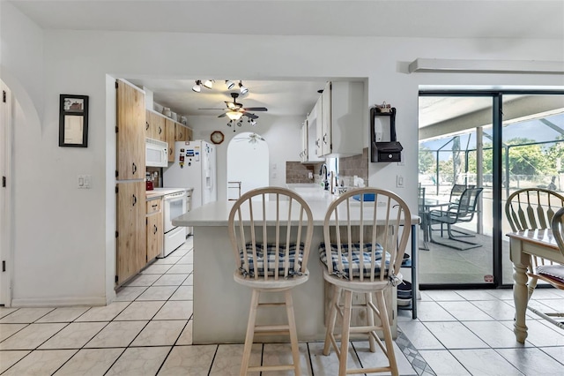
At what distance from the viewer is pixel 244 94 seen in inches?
170

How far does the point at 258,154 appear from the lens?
8.77 meters

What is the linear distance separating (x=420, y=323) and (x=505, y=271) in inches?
55.2

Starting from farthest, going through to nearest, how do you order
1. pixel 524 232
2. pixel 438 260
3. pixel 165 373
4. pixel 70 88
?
pixel 438 260 → pixel 70 88 → pixel 524 232 → pixel 165 373

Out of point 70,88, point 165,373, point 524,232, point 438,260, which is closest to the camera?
point 165,373

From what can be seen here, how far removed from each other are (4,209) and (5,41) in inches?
52.9

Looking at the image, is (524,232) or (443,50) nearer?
(524,232)

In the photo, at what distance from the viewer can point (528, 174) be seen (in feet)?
9.47

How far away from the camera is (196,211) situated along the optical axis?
6.58ft

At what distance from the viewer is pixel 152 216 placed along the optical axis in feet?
11.5

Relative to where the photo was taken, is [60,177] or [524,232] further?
[60,177]

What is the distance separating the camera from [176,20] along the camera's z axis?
2.31m

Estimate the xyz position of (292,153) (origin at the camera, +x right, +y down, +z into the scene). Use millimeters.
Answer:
(206, -708, 5852)

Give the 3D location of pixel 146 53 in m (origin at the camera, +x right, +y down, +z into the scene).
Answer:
(-1.17, -1.17, 2.49)

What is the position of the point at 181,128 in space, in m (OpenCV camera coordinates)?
(-1.82, -1.09, 5.25)

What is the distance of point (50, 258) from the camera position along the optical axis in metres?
2.48

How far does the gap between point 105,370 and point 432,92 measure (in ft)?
11.0

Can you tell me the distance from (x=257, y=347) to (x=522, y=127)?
319 centimetres

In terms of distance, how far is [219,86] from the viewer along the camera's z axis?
153 inches

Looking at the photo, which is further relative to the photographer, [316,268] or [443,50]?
[443,50]

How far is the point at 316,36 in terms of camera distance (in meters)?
2.54

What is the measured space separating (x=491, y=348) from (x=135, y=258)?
123 inches

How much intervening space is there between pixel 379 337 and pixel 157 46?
2.90 metres
